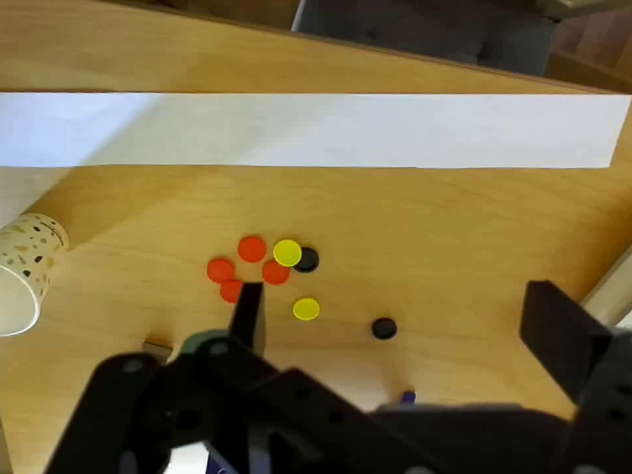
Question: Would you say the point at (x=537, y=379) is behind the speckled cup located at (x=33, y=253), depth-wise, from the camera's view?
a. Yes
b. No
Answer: a

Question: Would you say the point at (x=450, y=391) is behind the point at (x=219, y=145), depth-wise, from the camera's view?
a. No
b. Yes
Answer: b

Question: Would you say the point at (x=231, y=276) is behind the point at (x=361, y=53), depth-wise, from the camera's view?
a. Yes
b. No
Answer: a

